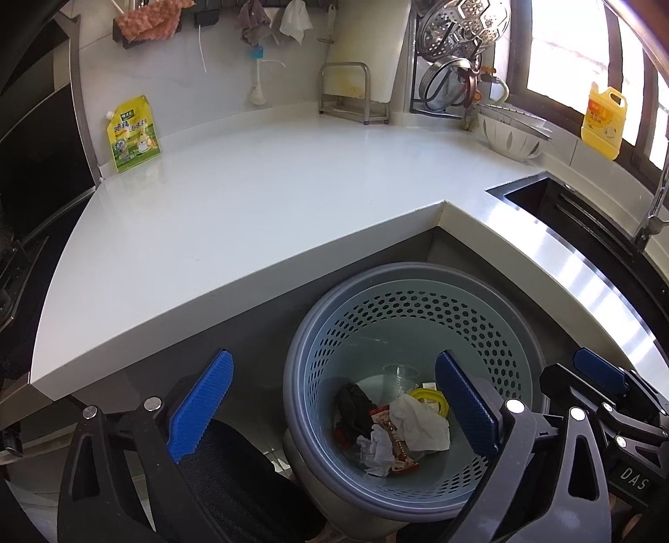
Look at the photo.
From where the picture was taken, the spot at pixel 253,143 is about 43.6 cm away.
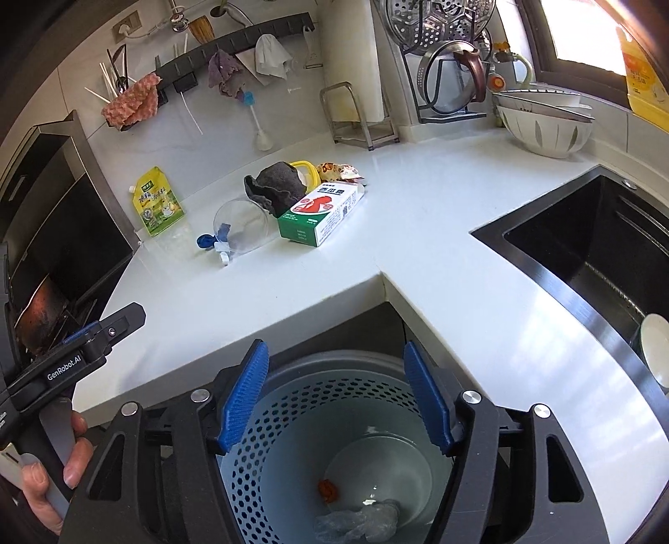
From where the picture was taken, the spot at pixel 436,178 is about 32.5 cm away.
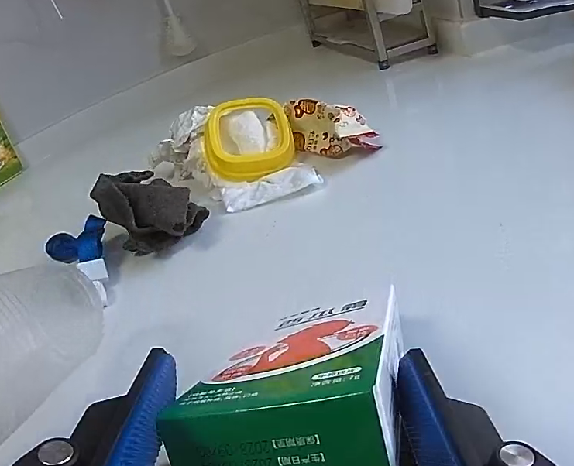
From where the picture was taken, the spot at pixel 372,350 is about 10.8 cm away.
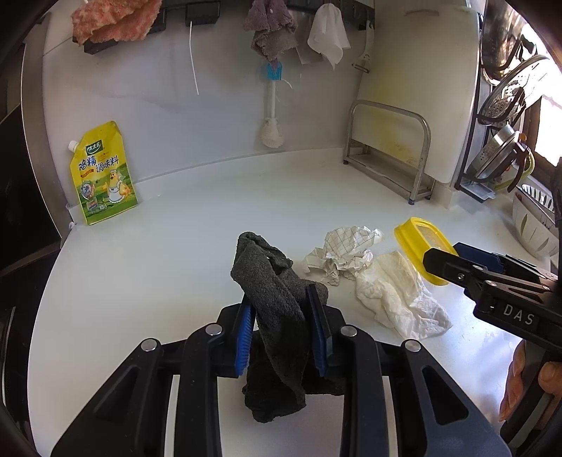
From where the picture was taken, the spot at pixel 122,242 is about 26.8 cm away.
